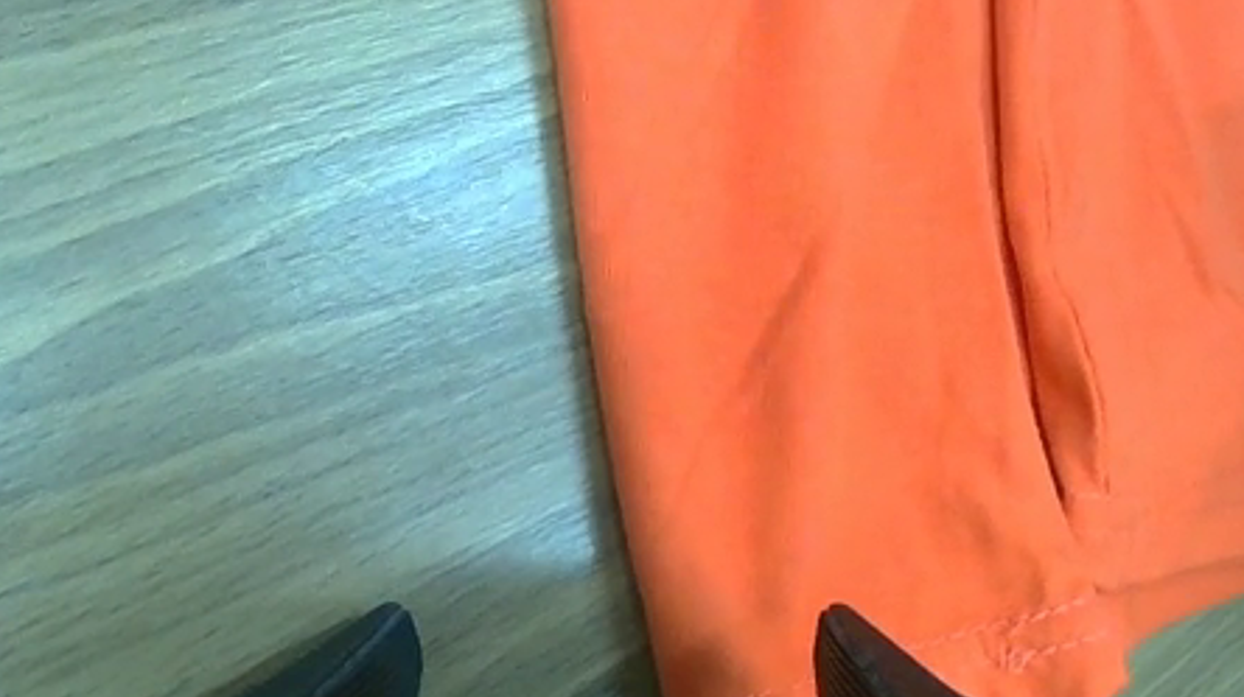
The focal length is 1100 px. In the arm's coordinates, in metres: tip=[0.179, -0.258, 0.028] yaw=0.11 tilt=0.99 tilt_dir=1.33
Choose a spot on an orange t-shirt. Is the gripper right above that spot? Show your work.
Orange t-shirt: pixel (993, 138)
Where the gripper would land: (560, 623)
Gap right in the picture ≈ 0.081 m
Gap up in the picture ≈ 0.085 m
Picture right, in the arm's axes = (cos(yaw), sin(yaw)) = (cos(0.11), sin(0.11)) = (0.994, 0.110)
Picture up, in the arm's axes = (-sin(yaw), cos(yaw)) = (-0.110, 0.994)
Move = gap right · picture right + gap up · picture up = 0.081 · (0.994, 0.110) + 0.085 · (-0.110, 0.994) = (0.071, 0.093) m
Target = tip + move = (0.179, -0.258) + (0.071, 0.093) = (0.250, -0.165) m
Distance to move = √(0.071² + 0.093²) = 0.117 m
Lined up (within 0.02 m)? 0.117 ≥ 0.02, so no
